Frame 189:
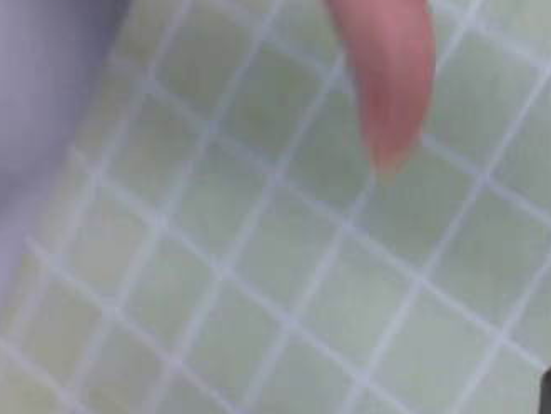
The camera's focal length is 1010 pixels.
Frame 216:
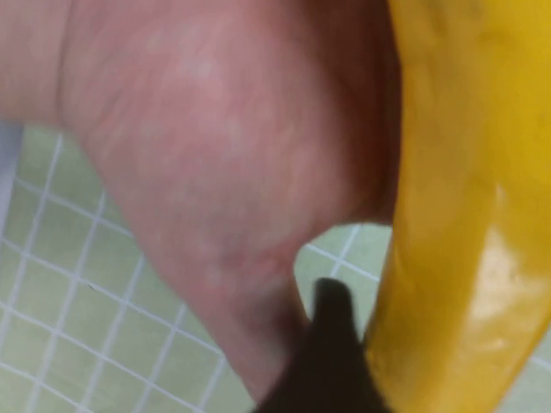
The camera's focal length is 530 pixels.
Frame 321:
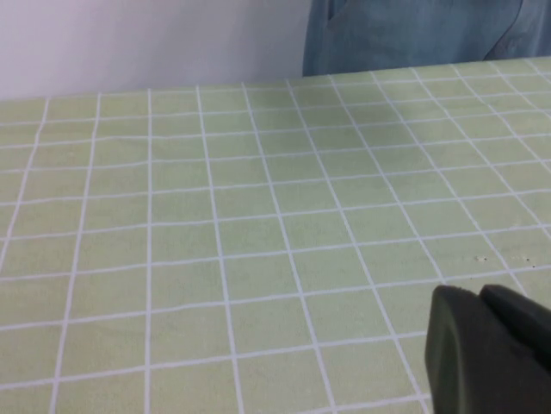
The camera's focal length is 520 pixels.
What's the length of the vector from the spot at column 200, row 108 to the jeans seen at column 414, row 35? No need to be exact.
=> 307 mm
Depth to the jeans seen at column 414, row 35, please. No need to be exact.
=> 665 mm
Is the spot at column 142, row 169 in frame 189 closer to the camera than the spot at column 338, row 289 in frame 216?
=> No
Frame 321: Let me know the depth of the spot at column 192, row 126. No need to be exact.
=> 508 mm
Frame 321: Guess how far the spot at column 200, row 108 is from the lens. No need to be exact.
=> 536 mm
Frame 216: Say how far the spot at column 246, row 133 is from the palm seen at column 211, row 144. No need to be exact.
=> 7 mm
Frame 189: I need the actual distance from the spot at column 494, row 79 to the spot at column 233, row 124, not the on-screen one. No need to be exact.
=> 127 mm
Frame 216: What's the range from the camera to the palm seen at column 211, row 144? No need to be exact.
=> 101 mm
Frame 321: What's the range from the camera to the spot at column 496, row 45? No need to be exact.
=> 689 mm
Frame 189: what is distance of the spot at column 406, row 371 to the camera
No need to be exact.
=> 423 mm
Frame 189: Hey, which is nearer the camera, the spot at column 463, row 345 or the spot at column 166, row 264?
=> The spot at column 463, row 345
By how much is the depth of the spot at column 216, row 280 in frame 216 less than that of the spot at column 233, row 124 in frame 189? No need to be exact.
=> 362 mm
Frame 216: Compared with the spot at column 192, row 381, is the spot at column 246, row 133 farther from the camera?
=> No
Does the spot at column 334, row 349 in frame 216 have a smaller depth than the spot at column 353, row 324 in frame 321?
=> Yes
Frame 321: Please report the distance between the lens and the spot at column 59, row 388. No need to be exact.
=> 295 mm
